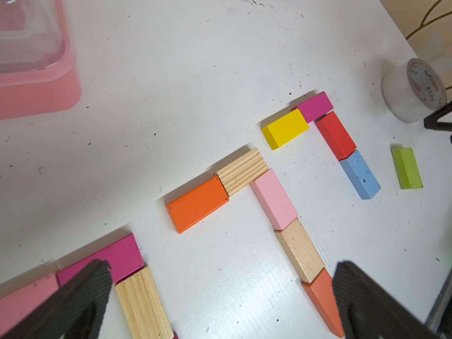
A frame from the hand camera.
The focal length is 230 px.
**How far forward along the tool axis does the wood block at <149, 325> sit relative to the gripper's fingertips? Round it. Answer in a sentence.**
Along where the gripper points, the separation between its tips and the wood block at <149, 325> is 4 centimetres.

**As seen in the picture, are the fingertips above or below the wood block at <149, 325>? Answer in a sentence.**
In the picture, the fingertips are above the wood block at <149, 325>.

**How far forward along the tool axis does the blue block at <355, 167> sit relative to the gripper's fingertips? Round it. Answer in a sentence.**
Along where the gripper points, the separation between its tips and the blue block at <355, 167> is 21 centimetres.

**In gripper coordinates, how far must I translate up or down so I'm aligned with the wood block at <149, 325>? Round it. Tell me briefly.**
It's 13 centimetres down in the gripper's frame.

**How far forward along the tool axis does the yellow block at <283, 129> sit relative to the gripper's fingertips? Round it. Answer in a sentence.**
Along where the gripper points, the separation between its tips and the yellow block at <283, 129> is 21 centimetres.

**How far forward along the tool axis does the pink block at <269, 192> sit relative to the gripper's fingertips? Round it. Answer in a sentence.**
Along where the gripper points, the separation between its tips and the pink block at <269, 192> is 15 centimetres.

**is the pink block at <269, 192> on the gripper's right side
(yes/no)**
yes

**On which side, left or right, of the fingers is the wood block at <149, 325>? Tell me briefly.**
The wood block at <149, 325> lies to the gripper's left.

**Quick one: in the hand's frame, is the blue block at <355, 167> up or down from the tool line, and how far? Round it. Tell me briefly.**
Move 9 centimetres down.

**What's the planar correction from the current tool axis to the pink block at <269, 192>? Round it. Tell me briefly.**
Move the gripper 5 centimetres right and 8 centimetres down.

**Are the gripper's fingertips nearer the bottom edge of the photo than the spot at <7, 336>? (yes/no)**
No.

